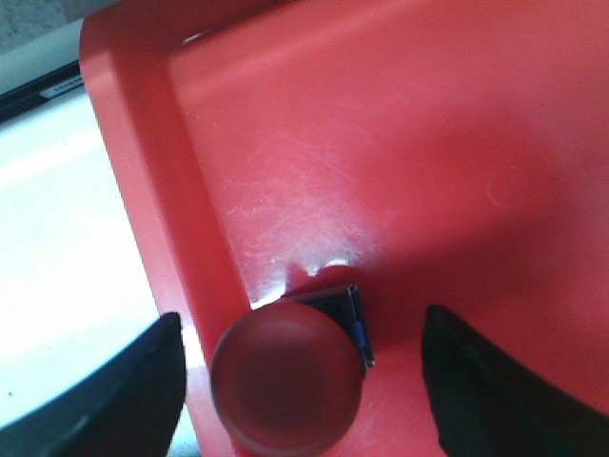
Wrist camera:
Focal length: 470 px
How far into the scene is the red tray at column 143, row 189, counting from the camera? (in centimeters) 17 cm
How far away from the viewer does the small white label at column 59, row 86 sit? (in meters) 0.21 m
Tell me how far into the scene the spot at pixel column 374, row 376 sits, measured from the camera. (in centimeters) 19 cm
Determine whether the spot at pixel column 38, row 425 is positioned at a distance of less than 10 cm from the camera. yes
